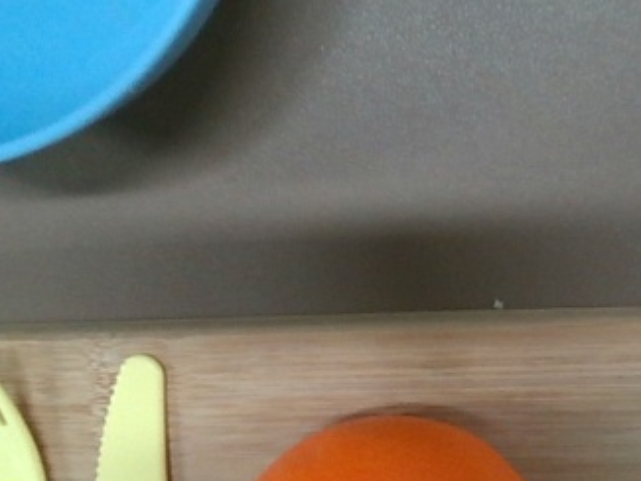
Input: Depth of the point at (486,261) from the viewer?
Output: approximately 19.4cm
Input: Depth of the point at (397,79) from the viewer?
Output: approximately 19.2cm
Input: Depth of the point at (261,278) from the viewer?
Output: approximately 20.4cm
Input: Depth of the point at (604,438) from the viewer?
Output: approximately 18.2cm
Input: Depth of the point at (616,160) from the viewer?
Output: approximately 18.5cm
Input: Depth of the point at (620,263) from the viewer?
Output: approximately 18.8cm
